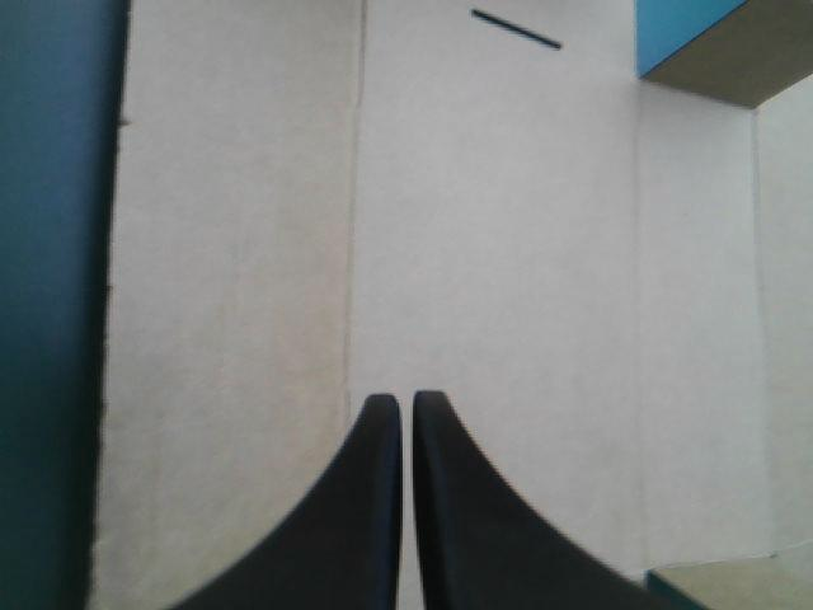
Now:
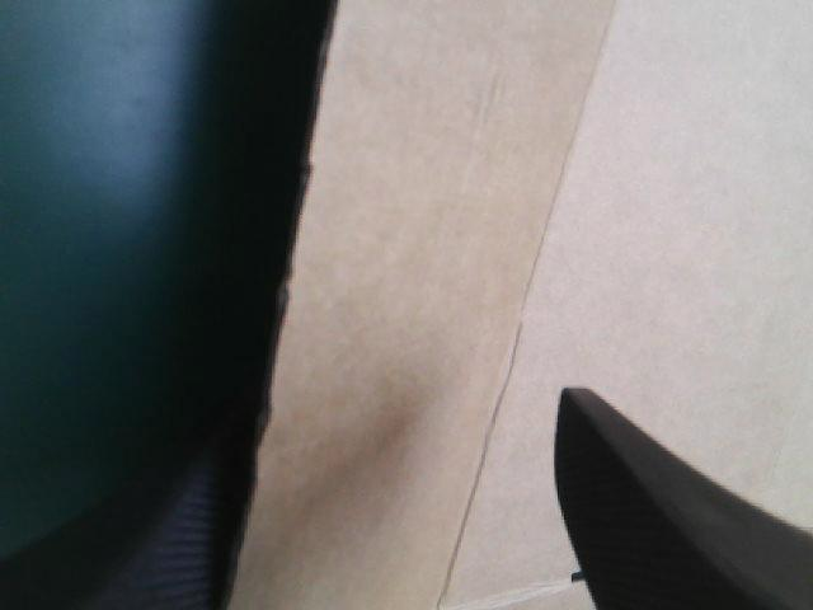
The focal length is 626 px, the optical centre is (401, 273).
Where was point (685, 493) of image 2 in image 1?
on the gripper
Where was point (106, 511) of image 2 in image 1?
on the gripper
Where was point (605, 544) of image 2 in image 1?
on the gripper
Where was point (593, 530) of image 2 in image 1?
on the gripper
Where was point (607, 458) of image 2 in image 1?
on the gripper
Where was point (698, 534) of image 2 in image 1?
on the gripper
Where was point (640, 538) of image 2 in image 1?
on the gripper
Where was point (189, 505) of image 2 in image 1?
on the gripper
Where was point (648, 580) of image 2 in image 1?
on the gripper
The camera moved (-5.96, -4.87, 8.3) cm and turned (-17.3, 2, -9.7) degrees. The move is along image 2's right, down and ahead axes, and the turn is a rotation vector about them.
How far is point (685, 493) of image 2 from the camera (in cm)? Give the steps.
Match in image 1: it moves with the camera, so can't triangulate
Estimated depth ≈ 8.1 cm
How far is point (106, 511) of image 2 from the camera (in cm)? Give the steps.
Match in image 1: it moves with the camera, so can't triangulate
Estimated depth ≈ 7.9 cm
